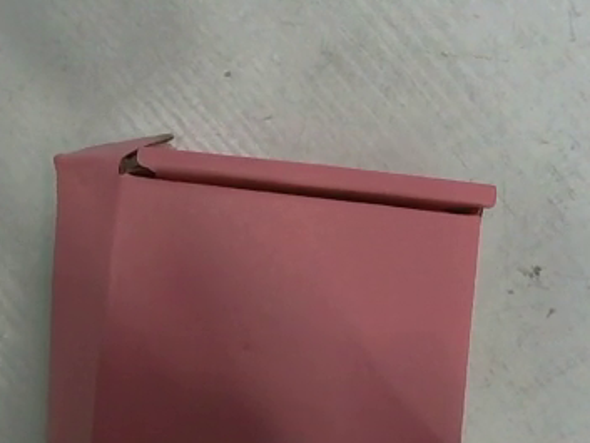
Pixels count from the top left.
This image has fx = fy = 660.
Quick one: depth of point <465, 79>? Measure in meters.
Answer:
~0.173 meters
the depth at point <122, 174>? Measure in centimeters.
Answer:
~14.1 centimeters
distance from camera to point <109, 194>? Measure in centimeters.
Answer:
~14.2 centimeters
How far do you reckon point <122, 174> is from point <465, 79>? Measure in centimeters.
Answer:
~9.1 centimeters
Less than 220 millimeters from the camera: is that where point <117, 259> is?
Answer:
Yes
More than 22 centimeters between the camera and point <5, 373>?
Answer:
No
